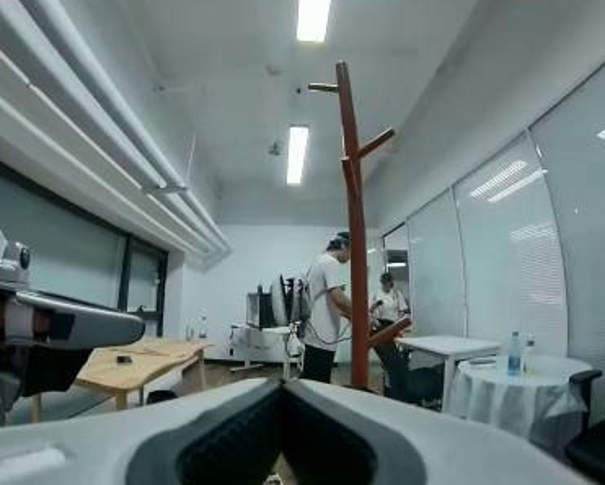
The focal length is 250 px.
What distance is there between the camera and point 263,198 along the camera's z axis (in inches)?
183.07

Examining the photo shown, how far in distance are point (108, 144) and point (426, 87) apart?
312.9 cm

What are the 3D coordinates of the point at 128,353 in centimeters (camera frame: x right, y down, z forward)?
(-111.9, 70.9, 127.1)

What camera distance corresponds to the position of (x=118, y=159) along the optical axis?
138.6 cm

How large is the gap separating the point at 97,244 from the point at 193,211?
3.350ft

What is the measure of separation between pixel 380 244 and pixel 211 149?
3.43m

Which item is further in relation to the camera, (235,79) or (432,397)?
(235,79)

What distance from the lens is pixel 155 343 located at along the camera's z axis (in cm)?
169.2

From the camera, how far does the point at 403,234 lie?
408.7cm

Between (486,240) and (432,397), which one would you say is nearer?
(432,397)

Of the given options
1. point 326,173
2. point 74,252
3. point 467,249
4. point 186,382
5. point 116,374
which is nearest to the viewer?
point 116,374

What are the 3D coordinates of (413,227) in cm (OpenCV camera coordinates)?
(163.6, -22.7, 352.7)

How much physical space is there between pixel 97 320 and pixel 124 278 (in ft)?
8.85

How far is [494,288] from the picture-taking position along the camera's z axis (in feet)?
6.39

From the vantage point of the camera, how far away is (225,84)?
7.679ft

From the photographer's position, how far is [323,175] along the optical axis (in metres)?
4.54

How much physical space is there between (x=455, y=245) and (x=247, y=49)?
2.92m

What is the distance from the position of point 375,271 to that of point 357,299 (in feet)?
14.04

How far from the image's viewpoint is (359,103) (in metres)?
2.83

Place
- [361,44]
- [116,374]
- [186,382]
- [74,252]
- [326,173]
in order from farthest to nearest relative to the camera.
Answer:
[326,173] > [186,382] > [361,44] > [74,252] > [116,374]

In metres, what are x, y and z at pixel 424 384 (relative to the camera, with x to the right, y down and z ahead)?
(1.033, 1.150, 1.763)

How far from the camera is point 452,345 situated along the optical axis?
1.88 m

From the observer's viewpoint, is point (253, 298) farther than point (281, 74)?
Yes
